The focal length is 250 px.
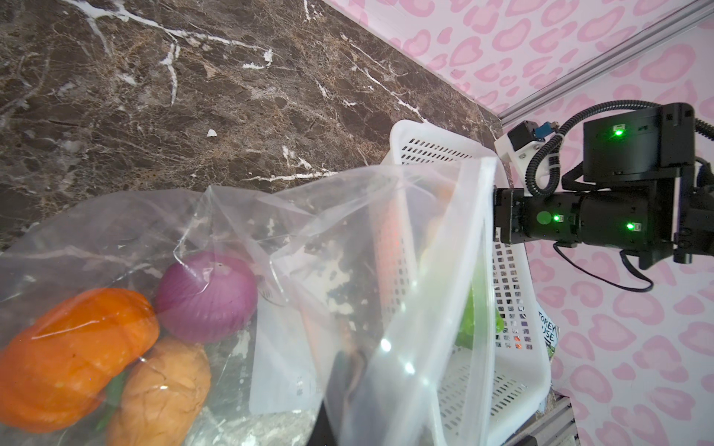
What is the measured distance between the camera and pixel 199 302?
0.202m

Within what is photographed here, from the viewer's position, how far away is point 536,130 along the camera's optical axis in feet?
1.046

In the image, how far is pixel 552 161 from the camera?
308 mm

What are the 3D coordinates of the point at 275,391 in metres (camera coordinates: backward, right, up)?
(-0.255, -0.074, -0.162)

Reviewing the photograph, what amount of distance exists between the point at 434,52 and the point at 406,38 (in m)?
0.084

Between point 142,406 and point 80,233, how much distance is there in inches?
5.47

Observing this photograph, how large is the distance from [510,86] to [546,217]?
1.803ft

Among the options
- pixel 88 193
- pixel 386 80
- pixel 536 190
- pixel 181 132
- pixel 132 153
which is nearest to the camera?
pixel 88 193

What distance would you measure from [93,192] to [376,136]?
14.16 inches

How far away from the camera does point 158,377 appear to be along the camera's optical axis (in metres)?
0.179

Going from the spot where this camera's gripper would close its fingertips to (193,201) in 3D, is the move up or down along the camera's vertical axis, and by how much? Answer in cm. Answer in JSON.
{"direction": "up", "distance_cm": 7.1}

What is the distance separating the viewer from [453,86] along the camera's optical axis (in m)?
0.630

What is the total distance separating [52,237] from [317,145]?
0.892 feet

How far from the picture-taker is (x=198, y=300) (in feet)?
0.663

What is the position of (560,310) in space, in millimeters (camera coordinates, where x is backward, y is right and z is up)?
(-645, 550, -213)

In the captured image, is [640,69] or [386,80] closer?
[386,80]

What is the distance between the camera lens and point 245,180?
0.289m

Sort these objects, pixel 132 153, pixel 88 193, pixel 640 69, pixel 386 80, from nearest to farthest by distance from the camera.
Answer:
pixel 88 193, pixel 132 153, pixel 386 80, pixel 640 69

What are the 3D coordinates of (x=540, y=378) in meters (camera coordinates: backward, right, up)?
(-0.357, 0.276, -0.209)

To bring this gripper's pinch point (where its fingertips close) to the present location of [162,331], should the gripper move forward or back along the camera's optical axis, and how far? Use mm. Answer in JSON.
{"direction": "forward", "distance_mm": 96}

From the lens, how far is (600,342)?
1.906 ft

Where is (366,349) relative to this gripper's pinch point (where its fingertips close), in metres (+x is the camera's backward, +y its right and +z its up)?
(-0.142, 0.018, -0.061)

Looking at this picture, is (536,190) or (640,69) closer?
(536,190)

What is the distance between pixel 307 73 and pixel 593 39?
662 mm

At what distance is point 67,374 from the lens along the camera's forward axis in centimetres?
14.6

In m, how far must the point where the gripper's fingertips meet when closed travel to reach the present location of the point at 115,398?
0.181

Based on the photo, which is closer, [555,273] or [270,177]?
[270,177]
